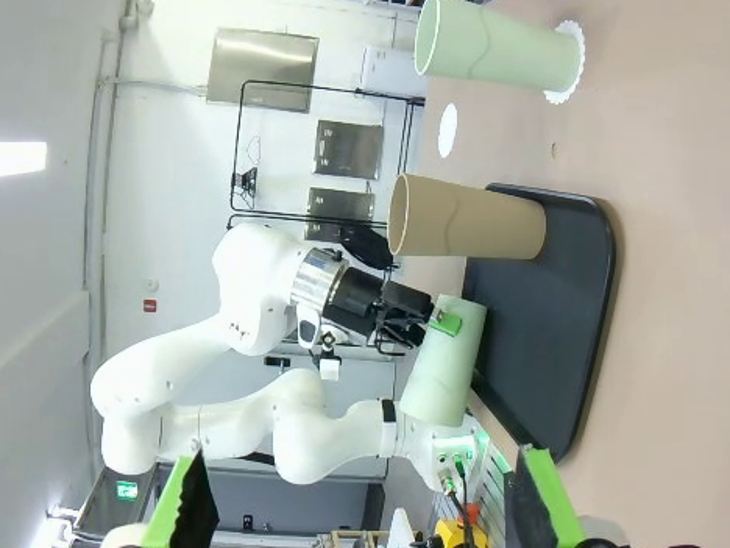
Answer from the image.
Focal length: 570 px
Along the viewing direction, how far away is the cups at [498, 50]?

Maybe 0.51m.

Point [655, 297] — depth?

That's 0.40m.

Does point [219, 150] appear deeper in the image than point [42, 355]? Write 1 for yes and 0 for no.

1

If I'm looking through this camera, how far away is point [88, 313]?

I'd estimate 4.03m.

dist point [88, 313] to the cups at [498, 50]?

Estimated: 4.23m.

